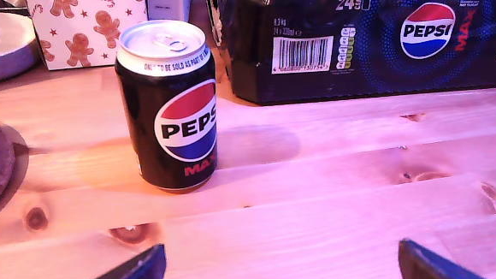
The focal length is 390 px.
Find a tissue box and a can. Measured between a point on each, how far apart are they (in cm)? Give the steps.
Tissue box: at (84, 1), depth ≈ 38.7 cm
Can: at (165, 61), depth ≈ 23.3 cm
Offset in the image plane ≈ 15.9 cm
Depth offset = 38.7 − 23.3 = 15.4 cm
Straight-line distance = √(offset in the image plane² + depth offset²) = √(15.9² + 15.4²) = 22.1 cm
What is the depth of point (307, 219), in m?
0.294
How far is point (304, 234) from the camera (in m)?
0.283
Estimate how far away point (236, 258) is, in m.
0.265
